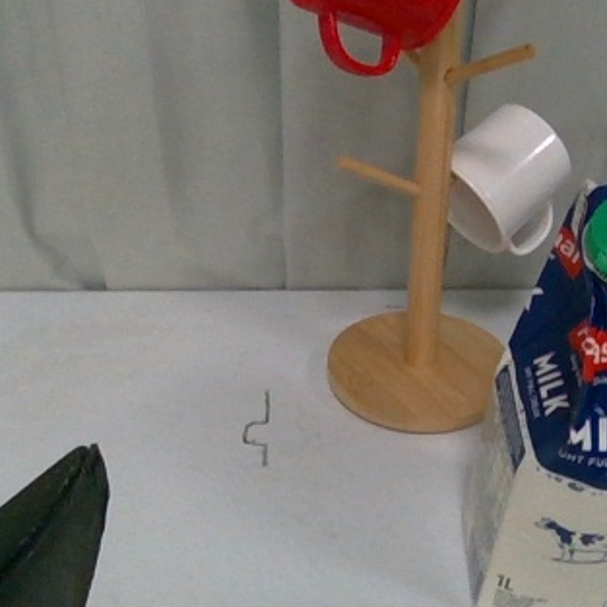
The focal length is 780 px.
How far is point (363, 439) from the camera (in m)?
0.476
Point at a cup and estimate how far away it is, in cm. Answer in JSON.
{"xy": [512, 161], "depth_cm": 45.1}
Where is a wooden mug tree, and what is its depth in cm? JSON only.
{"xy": [412, 371], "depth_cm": 51.3}
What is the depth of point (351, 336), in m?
0.545
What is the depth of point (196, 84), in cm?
50.3
